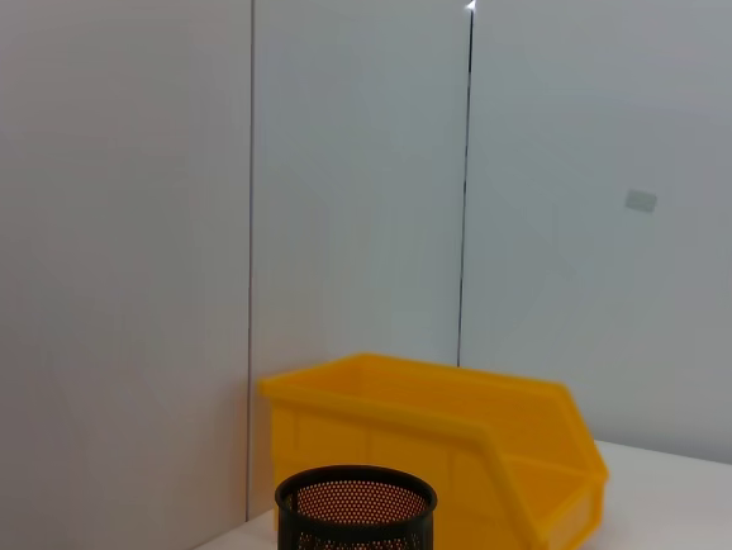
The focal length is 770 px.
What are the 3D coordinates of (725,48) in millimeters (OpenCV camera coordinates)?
(366, -231, 805)

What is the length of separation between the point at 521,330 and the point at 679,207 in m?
0.219

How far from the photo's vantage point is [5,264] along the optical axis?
1.332 feet

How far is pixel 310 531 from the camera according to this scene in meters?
0.363

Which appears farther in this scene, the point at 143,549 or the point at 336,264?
the point at 336,264

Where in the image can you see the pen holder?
(356, 524)

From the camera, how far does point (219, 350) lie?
55.9 cm

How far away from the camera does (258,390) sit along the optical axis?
23.74 inches

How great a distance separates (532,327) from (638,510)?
285mm

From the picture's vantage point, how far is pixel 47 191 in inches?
16.68

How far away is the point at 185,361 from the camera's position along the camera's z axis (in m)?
0.529

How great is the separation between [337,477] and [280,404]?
132 mm

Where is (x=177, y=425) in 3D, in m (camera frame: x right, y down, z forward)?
(-0.129, 0.103, 0.529)

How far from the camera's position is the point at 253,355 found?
59.6 cm

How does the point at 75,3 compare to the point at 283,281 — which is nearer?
the point at 75,3

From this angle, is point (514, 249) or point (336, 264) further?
point (514, 249)

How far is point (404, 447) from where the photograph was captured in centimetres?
50.3

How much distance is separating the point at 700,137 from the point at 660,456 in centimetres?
33.3
